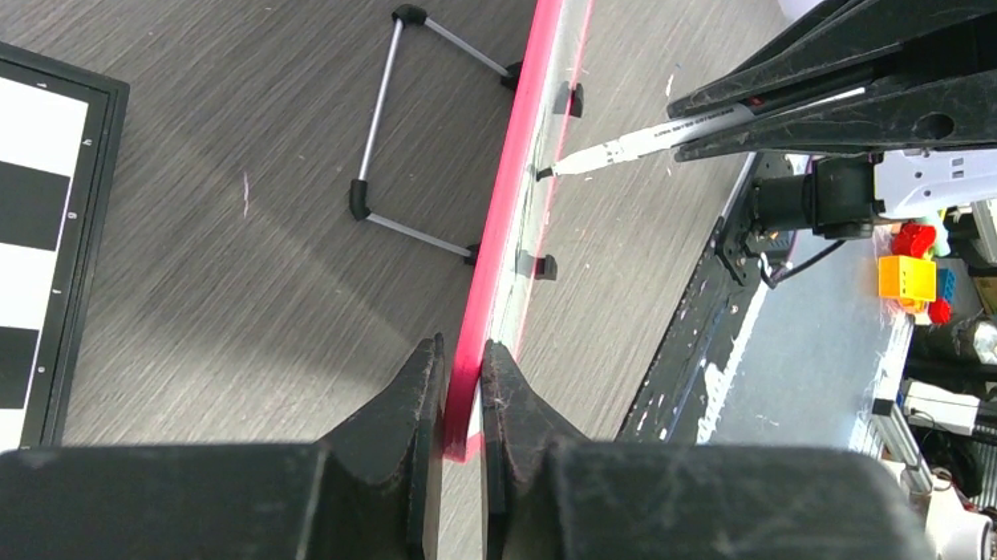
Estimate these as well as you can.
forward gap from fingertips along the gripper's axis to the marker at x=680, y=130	3.9 in
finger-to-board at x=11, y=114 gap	9.5 in
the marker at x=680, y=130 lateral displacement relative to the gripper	3.2 in to the right
